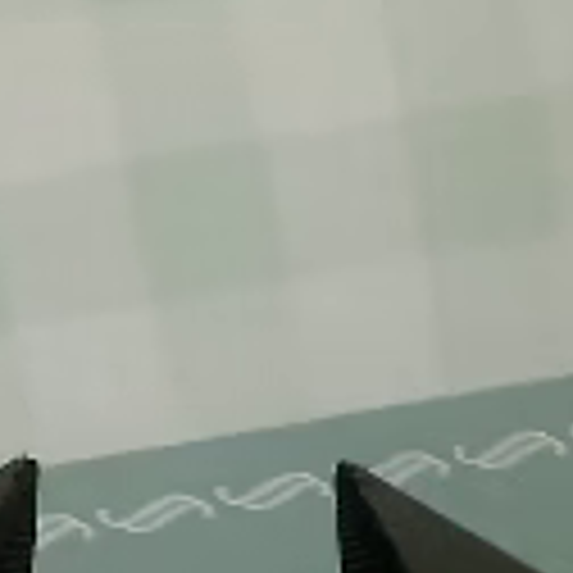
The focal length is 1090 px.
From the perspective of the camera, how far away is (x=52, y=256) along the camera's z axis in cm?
29.5

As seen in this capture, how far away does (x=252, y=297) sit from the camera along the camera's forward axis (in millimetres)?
304

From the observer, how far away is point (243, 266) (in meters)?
0.30

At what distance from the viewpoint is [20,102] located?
0.29m

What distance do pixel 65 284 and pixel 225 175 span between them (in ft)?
0.17

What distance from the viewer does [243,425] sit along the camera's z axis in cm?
30.8

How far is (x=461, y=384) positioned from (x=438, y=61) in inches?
3.55

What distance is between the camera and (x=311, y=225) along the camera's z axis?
0.996ft

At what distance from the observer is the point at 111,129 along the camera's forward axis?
0.959 ft

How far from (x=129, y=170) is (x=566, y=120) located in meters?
0.12

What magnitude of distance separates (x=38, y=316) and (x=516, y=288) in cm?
13.4

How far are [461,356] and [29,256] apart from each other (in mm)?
124

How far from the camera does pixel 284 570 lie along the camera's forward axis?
0.32 metres

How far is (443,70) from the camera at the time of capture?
303 millimetres

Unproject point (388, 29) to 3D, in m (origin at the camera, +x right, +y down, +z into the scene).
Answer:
(0.027, -0.069, 0.299)

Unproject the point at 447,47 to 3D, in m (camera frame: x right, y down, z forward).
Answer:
(0.043, -0.064, 0.302)

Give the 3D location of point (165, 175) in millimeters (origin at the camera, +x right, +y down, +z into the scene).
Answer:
(-33, -30, 296)
